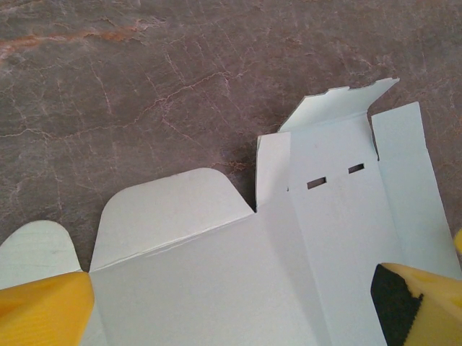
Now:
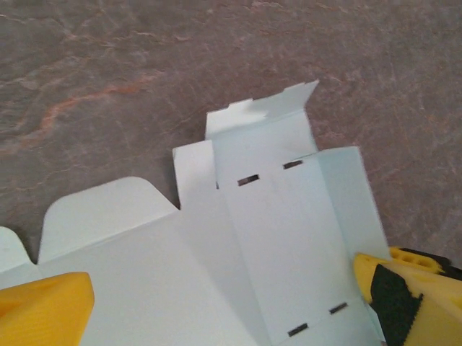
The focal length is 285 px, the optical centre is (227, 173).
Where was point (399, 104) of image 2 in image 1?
[430, 100]
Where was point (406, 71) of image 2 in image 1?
[437, 63]
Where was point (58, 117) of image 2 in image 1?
[10, 60]
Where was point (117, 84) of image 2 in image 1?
[100, 28]
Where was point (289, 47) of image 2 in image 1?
[316, 17]
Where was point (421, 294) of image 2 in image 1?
on the gripper
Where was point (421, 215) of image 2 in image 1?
[453, 228]
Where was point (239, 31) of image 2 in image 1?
out of view
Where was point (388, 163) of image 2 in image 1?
hidden
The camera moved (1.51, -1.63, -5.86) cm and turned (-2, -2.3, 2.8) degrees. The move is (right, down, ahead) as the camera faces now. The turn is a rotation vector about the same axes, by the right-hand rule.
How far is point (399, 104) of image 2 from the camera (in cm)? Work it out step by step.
Match in image 1: (430, 100)
Lens distortion: small
With the camera's turn undone = (430, 100) rotated by (2, 2.3, -2.8) degrees = (446, 76)
Parallax in x = 446 - 399 = 47 px
Pixels from centre = 446 - 227 = 219 px
Depth = (focal length · move right - pixels from centre · move ahead) / parallax = (285 · 1.51 - 219 · (-5.86)) / 47 = (430.35 - (-1283.34)) / 47 = 1713.69 / 47 = 36.5 cm
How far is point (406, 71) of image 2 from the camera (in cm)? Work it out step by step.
Match in image 1: (437, 63)
Lens distortion: small
With the camera's turn undone = (437, 63) rotated by (2, 2.3, -2.8) degrees = (452, 37)
Parallax in x = 452 - 406 = 46 px
Pixels from centre = 452 - 227 = 225 px
Depth = (focal length · move right - pixels from centre · move ahead) / parallax = (285 · 1.51 - 225 · (-5.86)) / 46 = (430.35 - (-1318.5)) / 46 = 1748.85 / 46 = 38.0 cm
